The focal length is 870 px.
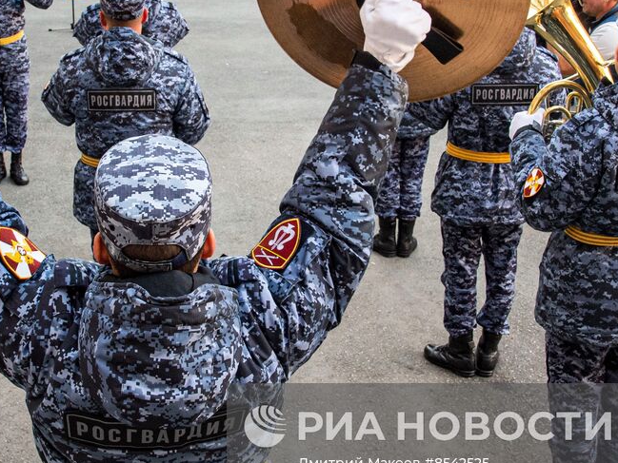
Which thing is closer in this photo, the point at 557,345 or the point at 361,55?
the point at 361,55

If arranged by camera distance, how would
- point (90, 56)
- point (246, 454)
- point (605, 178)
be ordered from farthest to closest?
1. point (90, 56)
2. point (605, 178)
3. point (246, 454)

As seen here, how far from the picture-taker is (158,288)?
1.71 m

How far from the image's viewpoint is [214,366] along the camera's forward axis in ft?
5.85

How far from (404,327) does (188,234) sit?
3.92m

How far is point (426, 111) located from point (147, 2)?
8.40ft

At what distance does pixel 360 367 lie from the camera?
16.7ft

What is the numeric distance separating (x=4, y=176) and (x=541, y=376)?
4898 mm

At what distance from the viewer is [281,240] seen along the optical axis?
2.10 metres

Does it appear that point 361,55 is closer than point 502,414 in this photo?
Yes

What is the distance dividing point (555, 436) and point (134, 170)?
278 centimetres

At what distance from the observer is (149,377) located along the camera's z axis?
172cm

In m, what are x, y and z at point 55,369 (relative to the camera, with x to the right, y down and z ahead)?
(-0.54, 0.29, 1.84)

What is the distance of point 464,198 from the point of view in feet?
15.9

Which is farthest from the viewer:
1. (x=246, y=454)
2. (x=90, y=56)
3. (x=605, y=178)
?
(x=90, y=56)

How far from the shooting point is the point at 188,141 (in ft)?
16.6

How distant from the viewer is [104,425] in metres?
1.88

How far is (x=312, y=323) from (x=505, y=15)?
102cm

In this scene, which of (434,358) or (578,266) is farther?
(434,358)

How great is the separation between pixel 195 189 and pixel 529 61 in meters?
3.57

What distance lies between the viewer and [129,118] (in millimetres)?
4737

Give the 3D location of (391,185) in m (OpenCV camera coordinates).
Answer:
(0.59, -0.34, 6.38)

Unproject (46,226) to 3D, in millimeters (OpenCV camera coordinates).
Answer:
(-2060, -35, 6701)
